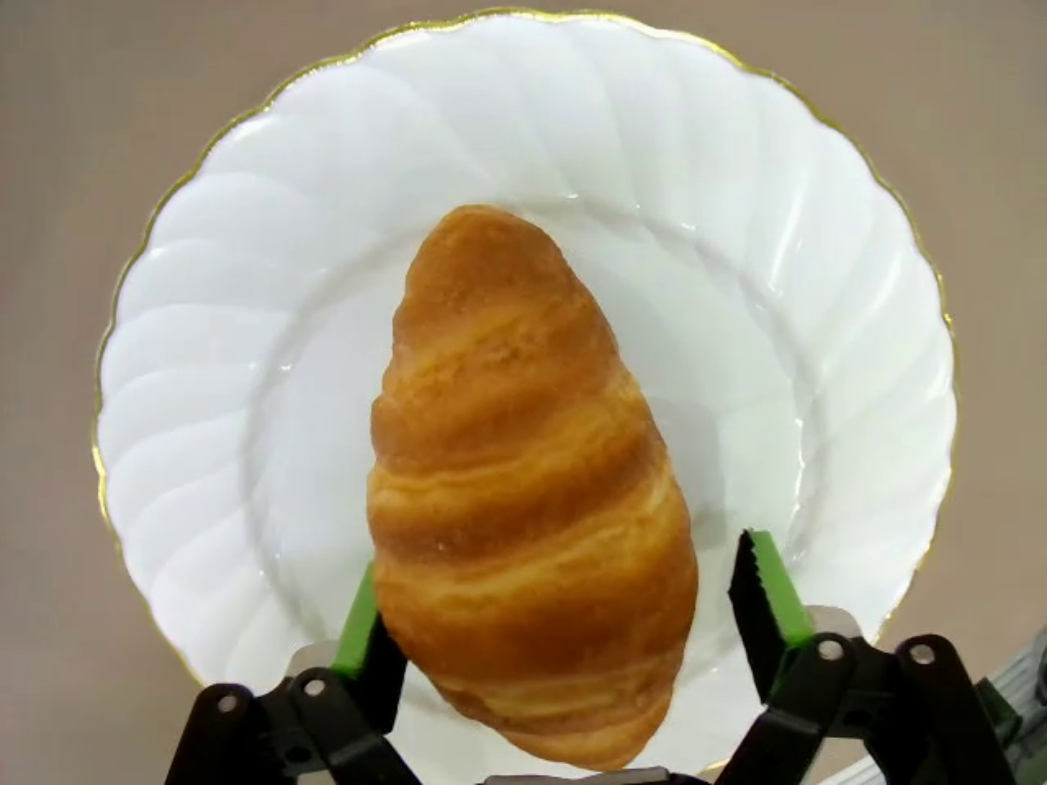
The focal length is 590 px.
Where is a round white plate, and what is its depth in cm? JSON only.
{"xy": [761, 278], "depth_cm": 12.0}
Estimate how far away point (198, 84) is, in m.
0.107
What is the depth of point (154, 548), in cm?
13.0
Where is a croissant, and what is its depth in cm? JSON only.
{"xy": [535, 568], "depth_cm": 10.0}
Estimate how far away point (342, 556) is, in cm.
13.7
